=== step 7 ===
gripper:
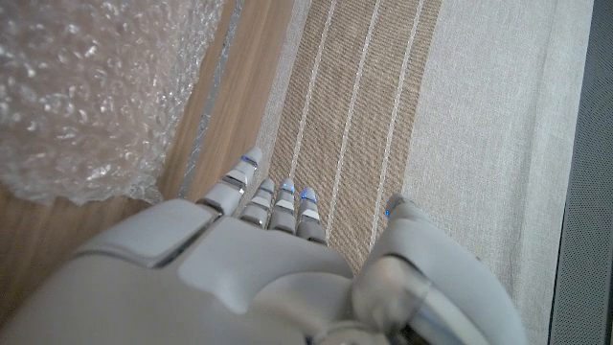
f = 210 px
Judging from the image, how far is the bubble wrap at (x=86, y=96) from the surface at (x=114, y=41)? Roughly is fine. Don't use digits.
thirty millimetres
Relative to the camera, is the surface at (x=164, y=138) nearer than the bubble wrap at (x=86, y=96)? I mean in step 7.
nope
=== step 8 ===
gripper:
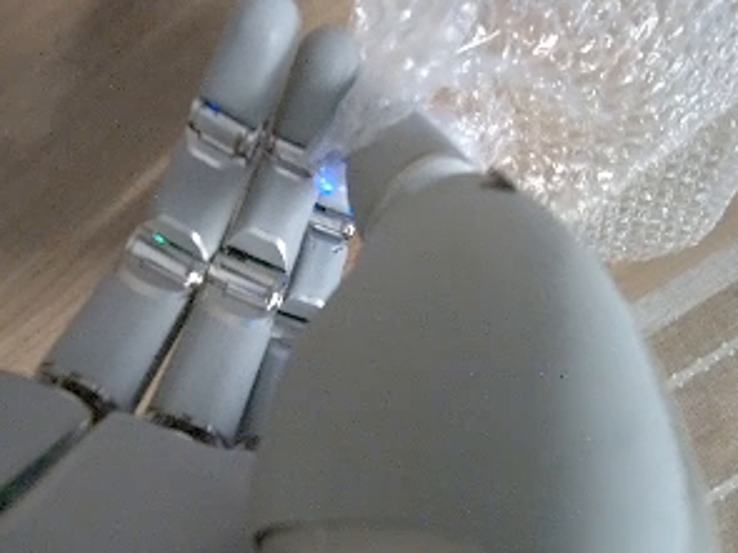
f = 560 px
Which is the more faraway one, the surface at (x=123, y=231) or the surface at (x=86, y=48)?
the surface at (x=123, y=231)
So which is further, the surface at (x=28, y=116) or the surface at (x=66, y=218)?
the surface at (x=66, y=218)
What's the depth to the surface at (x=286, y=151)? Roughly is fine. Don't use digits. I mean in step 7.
four hundred ninety-three millimetres
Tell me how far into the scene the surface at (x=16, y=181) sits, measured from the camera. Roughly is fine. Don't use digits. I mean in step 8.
one hundred fifty-two millimetres
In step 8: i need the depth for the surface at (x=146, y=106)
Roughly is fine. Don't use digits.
one hundred fifty-six millimetres
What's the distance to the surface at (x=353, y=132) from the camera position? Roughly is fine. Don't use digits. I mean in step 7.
five hundred twelve millimetres
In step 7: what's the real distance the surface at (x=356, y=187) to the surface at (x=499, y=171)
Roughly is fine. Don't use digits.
three hundred seventy-seven millimetres
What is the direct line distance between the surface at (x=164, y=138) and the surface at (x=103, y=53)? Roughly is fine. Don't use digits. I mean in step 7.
sixty-seven millimetres
